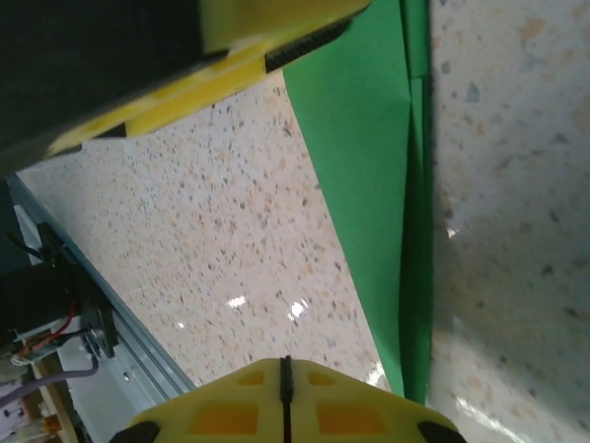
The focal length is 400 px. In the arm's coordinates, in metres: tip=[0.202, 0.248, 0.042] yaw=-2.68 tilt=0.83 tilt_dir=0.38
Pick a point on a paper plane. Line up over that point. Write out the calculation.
Paper plane: at (371, 167)
Going straight down, the gripper lands at: (374, 320)
Gap right in the picture ≈ -0.004 m
Gap up in the picture ≈ 0.043 m
Picture right, in the arm's axes = (cos(yaw), sin(yaw)) = (cos(-2.68), sin(-2.68)) = (-0.895, -0.445)
Picture up, in the arm's axes = (-sin(yaw), cos(yaw)) = (0.445, -0.895)
Move = gap right × picture right + gap up × picture up = -0.004 × (-0.895, -0.445) + 0.043 × (0.445, -0.895) = (0.023, -0.037) m
Goal = tip + move = (0.202, 0.248) + (0.023, -0.037) = (0.225, 0.211) m
Distance to move = √(0.023² + (-0.037)²) = 0.044 m
Lined up before the move (within 0.02 m)? 0.044 ≥ 0.02, so no
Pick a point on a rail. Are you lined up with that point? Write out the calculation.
Rail: at (139, 342)
Going straight down, the gripper lands at: (374, 320)
Gap right in the picture ≈ -0.218 m
Gap up in the picture ≈ -0.136 m
Picture right, in the arm's axes = (cos(yaw), sin(yaw)) = (cos(-2.68), sin(-2.68)) = (-0.895, -0.445)
Picture up, in the arm's axes = (-sin(yaw), cos(yaw)) = (0.445, -0.895)
Move = gap right × picture right + gap up × picture up = -0.218 × (-0.895, -0.445) + (-0.136) × (0.445, -0.895) = (0.135, 0.219) m
Goal = tip + move = (0.202, 0.248) + (0.135, 0.219) = (0.337, 0.467) m
Distance to move = √(0.135² + 0.219²) = 0.257 m
Lined up (within 0.02 m)? 0.257 ≥ 0.02, so no
